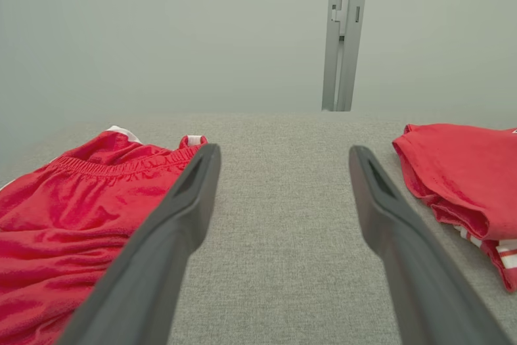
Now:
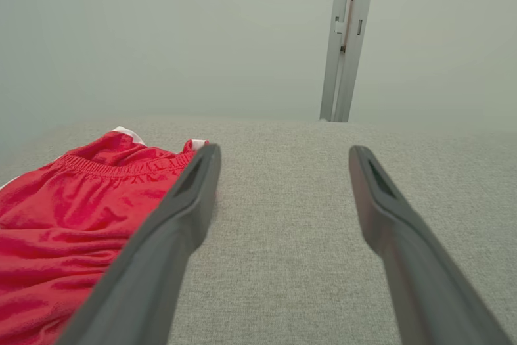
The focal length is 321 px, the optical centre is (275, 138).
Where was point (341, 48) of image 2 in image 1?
[341, 38]
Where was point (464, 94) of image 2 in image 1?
[468, 77]
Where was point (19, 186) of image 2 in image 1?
[15, 189]
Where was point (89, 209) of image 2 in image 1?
[85, 208]
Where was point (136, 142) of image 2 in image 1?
[132, 140]
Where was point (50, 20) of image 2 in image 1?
[48, 24]
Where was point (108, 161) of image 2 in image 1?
[103, 161]
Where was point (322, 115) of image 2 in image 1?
[324, 105]
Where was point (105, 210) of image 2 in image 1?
[99, 209]
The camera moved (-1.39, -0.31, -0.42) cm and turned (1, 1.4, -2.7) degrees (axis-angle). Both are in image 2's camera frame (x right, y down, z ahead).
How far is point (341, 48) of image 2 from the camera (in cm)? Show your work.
Match in image 1: (341, 38)
Lens distortion: small
Corrected for the turn = (341, 38) rotated by (-1, -1.4, 2.7) degrees = (337, 48)
Parallax in x = 337 - 341 = -4 px, too small to triangulate
Estimated depth ≈ 79.3 cm
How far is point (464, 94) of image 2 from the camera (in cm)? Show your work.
Match in image 1: (468, 77)
Lens distortion: small
Corrected for the turn = (468, 77) rotated by (-1, -1.4, 2.7) degrees = (459, 92)
Parallax in x = 459 - 464 = -5 px, too small to triangulate
Estimated depth ≈ 84.8 cm
